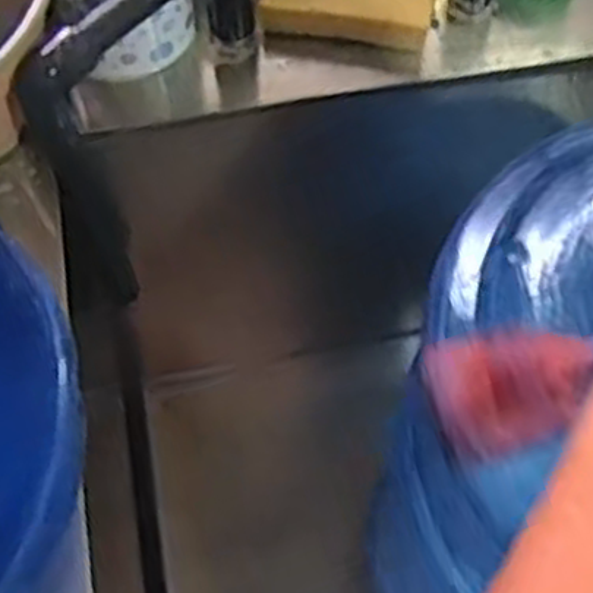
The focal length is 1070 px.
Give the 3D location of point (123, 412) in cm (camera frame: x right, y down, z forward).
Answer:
(-12.7, 8.5, 80.2)

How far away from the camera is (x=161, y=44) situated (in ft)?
2.027

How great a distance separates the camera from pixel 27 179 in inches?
24.12

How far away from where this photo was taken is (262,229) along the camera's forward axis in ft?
3.441

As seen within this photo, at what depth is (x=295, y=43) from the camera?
25.48 inches

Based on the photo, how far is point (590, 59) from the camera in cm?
67.7

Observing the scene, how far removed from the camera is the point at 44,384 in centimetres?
44.5

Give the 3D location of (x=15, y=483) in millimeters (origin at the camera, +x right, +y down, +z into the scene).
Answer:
(-107, 71, 415)

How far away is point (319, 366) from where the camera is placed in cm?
108.8

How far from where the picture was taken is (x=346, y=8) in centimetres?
60.9

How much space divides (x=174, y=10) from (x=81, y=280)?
19.9 cm

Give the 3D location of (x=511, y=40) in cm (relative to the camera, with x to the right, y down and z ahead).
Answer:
(13.5, -16.1, 65.8)

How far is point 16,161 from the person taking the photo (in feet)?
1.996

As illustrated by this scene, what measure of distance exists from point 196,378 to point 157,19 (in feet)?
1.237
